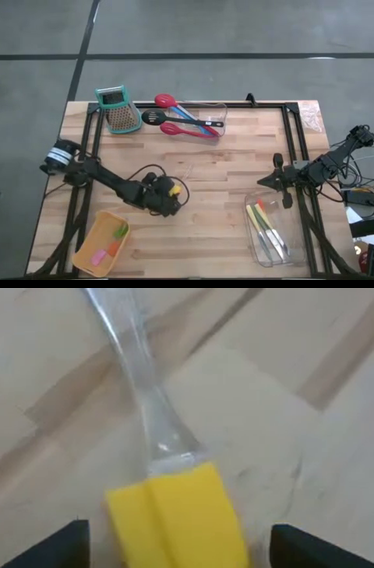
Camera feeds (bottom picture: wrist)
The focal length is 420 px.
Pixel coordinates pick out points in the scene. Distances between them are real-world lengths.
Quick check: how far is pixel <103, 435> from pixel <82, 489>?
Approx. 2.0 centimeters

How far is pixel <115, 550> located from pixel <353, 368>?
Approx. 11.5 centimeters

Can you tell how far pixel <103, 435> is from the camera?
Approx. 13.9 centimeters

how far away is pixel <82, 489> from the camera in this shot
Approx. 12.9 centimeters

